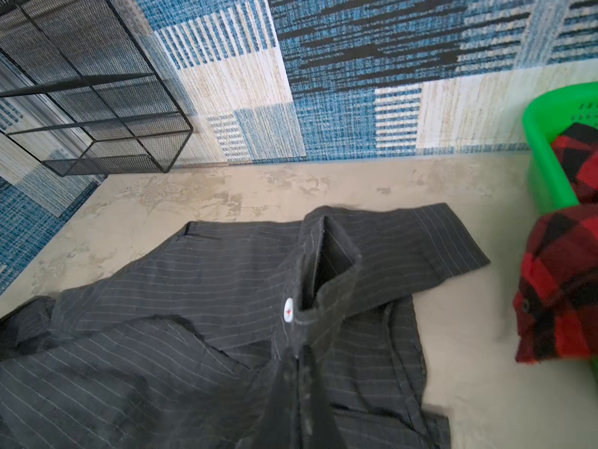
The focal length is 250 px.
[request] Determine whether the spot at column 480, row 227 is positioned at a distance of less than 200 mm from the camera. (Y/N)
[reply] N
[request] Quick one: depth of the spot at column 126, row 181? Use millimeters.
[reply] around 658 mm
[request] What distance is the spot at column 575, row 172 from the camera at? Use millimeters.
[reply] around 283 mm
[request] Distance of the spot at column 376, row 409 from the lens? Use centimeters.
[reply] around 24.4 cm
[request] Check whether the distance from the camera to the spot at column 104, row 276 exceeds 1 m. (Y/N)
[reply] N
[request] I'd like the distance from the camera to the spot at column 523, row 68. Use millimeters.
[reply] around 338 mm
